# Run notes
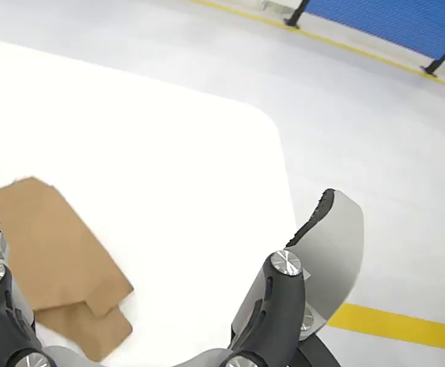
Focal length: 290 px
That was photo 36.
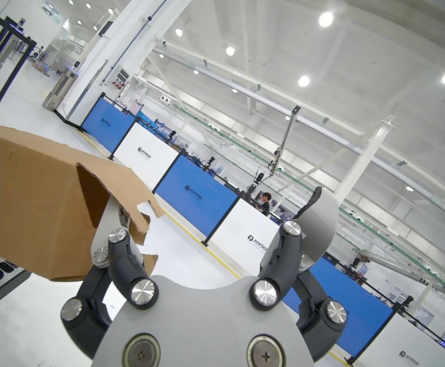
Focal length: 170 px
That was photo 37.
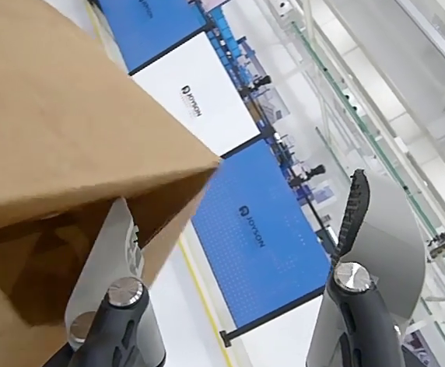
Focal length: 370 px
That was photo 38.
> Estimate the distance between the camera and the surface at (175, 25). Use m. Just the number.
3.48
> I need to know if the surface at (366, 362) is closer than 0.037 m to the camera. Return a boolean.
False
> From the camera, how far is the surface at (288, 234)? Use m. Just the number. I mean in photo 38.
2.81
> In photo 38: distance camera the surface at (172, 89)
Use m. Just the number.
3.43
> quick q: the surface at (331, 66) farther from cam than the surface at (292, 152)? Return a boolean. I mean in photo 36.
True
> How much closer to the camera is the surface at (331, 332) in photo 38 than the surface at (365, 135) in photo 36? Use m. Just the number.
1.73
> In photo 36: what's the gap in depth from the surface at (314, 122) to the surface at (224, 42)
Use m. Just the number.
0.27
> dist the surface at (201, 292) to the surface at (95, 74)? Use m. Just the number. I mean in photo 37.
4.21
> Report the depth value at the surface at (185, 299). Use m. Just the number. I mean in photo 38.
2.56
